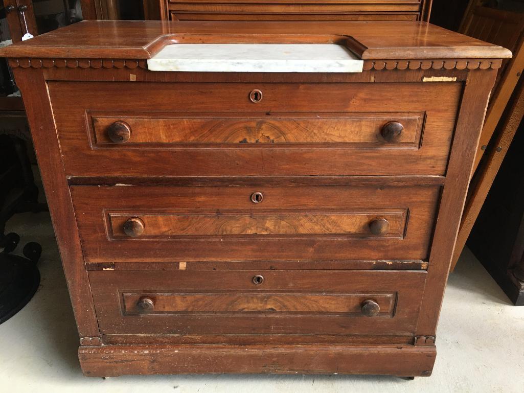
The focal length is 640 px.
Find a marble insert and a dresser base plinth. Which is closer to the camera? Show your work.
Marble insert: pixel (255, 59), depth ≈ 128.9 cm
Dresser base plinth: pixel (256, 360), depth ≈ 160.7 cm
Depths: 128.9 < 160.7
Closer: marble insert
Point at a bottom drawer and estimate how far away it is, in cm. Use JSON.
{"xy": [256, 302], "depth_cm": 156.7}
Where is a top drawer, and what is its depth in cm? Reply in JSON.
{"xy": [253, 129], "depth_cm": 137.2}
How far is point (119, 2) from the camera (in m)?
1.93
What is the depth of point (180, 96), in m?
1.34
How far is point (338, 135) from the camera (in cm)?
138.0
